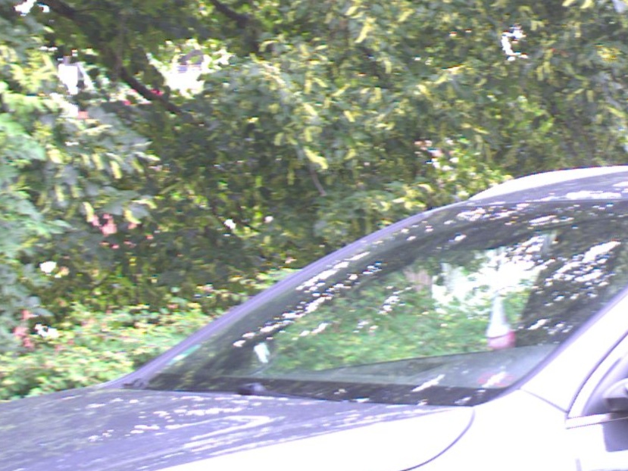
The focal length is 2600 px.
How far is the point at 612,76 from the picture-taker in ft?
30.2

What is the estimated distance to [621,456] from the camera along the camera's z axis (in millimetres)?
4664

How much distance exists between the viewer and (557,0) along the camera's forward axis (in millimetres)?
9660

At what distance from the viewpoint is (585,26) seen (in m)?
9.91

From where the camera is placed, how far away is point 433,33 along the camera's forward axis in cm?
957

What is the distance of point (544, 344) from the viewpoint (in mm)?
6385

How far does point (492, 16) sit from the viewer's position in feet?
31.8

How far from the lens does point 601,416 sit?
15.4 feet
